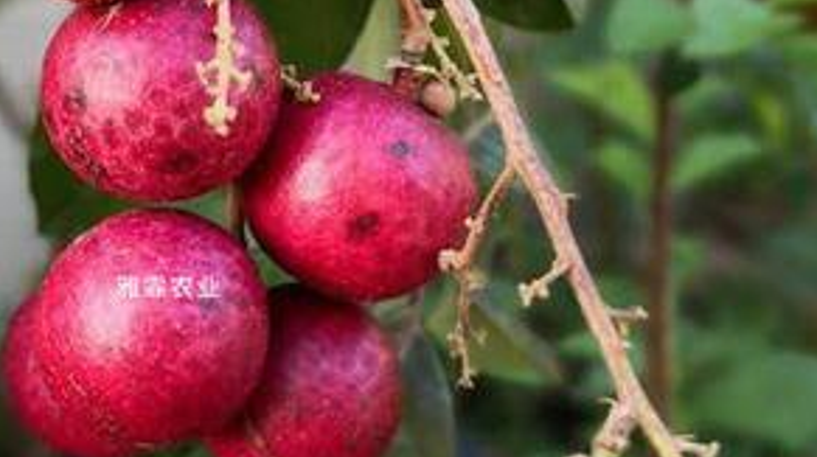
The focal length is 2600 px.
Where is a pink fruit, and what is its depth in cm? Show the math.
Position in the image: (155, 93)
Edge pixels: (43, 105), (279, 82)
Size in pixels = sqrt((279 - 43)^2 + (105 - 82)^2) = 237 px
Physical size ≈ 2.4 cm
Depth = focal length * physical size / size in pixels = 2600 * 2.4 / 237 = 26.3 cm
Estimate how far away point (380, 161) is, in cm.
26.3
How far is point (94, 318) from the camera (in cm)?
25.8
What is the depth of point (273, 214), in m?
0.267
